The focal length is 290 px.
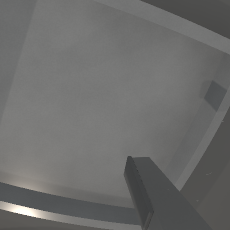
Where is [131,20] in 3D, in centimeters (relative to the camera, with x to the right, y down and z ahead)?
(1.0, -5.0, 15.0)

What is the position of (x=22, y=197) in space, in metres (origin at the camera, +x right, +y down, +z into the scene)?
(-0.058, 0.056, 0.180)

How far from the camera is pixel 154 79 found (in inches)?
6.70

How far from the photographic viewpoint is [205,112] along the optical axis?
7.11 inches

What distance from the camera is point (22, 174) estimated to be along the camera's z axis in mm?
182

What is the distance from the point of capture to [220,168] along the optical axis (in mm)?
225

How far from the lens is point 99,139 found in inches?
7.13

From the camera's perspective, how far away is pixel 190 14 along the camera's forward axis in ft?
0.52

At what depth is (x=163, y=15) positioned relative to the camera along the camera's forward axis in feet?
0.44

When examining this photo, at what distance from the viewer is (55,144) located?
0.578 ft

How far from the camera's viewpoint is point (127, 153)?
19.1 centimetres
